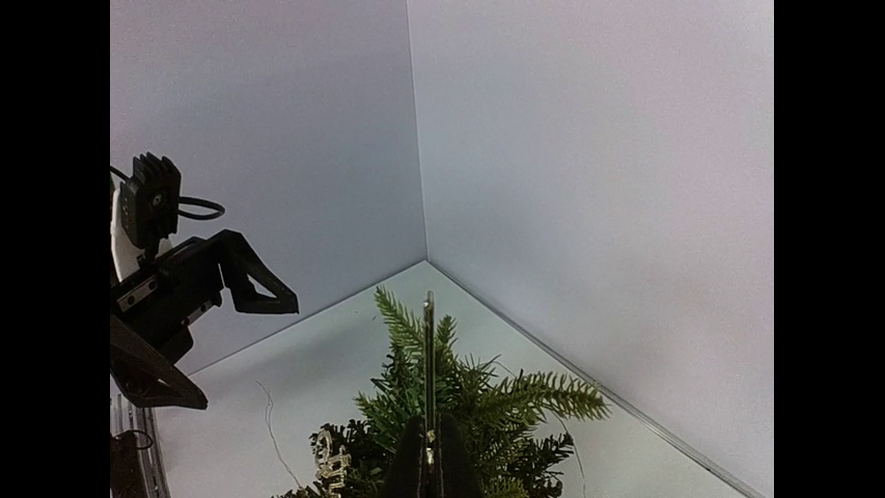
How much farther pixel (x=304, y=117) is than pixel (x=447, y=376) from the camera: 0.391 m.
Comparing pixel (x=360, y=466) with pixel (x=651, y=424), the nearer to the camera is pixel (x=360, y=466).
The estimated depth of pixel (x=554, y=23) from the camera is 0.368 m.
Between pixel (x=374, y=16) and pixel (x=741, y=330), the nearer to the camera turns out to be pixel (x=741, y=330).
